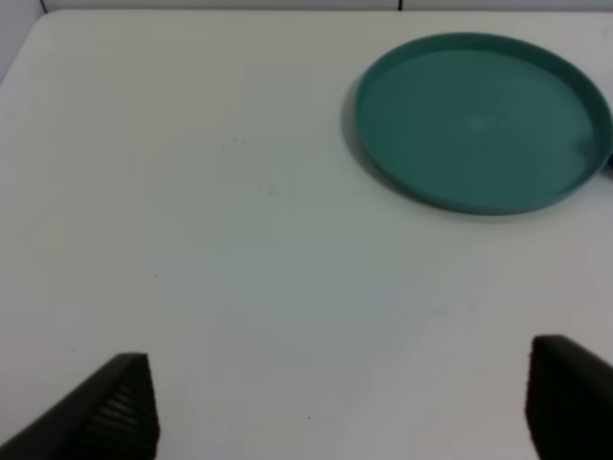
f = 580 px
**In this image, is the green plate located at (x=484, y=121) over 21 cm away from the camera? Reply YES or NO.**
YES

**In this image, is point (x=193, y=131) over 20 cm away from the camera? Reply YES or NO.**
YES

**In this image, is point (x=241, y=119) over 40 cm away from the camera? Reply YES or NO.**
YES

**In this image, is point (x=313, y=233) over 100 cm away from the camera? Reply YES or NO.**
NO

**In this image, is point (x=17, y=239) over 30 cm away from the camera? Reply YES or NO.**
YES

